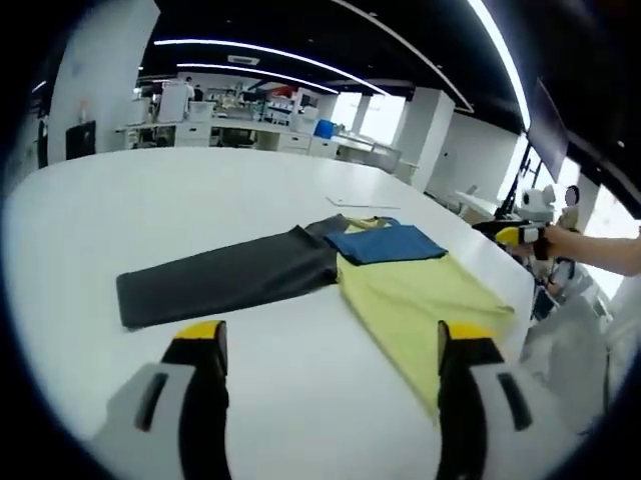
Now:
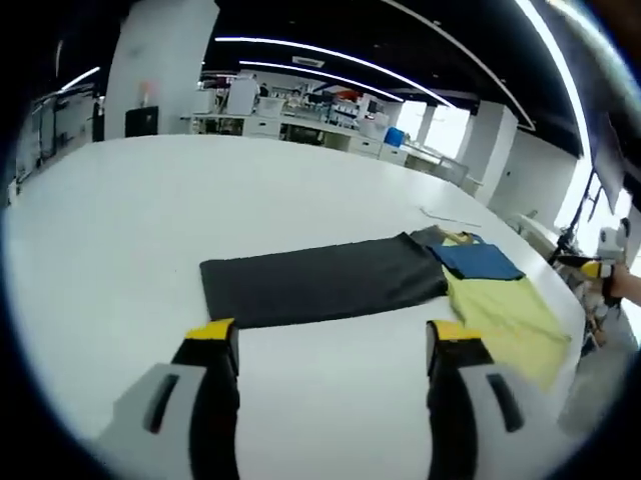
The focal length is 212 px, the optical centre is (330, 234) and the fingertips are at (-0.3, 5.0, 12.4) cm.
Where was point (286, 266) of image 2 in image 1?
[192, 268]
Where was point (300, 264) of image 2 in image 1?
[204, 265]
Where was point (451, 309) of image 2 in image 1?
[340, 297]
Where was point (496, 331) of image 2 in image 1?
[399, 313]
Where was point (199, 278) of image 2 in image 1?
[115, 291]
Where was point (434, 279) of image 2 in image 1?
[321, 268]
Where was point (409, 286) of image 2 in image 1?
[293, 277]
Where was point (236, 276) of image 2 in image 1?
[148, 283]
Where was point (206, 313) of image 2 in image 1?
[120, 321]
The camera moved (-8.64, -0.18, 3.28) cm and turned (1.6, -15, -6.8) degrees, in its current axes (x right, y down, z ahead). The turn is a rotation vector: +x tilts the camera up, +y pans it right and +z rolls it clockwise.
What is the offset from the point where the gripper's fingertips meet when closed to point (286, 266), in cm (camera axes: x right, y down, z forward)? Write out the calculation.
Match in image 1: (192, 268)
Lens distortion: too large to triangulate
Depth ≈ 24.0 cm
Right of the camera = (x - centre x) * depth / focal length = (286 - 330) * 24.0 / 212 = -5.0 cm
Down from the camera = (y - centre y) * depth / focal length = (266 - 234) * 24.0 / 212 = 3.6 cm
Offset = (right, down, depth) - fingertips = (-5.0, 3.6, 24.0) - (-0.3, 5.0, 12.4) = (-4.7, -1.4, 11.6) cm
Between the fingers? no
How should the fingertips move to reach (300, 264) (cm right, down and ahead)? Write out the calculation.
Match in image 1: (204, 265)
Lens distortion: too large to triangulate
Depth ≈ 24.9 cm
Right of the camera = (x - centre x) * depth / focal length = (300 - 330) * 24.9 / 212 = -3.5 cm
Down from the camera = (y - centre y) * depth / focal length = (264 - 234) * 24.9 / 212 = 3.5 cm
Offset = (right, down, depth) - fingertips = (-3.5, 3.5, 24.9) - (-0.3, 5.0, 12.4) = (-3.2, -1.5, 12.5) cm
Between the fingers? no
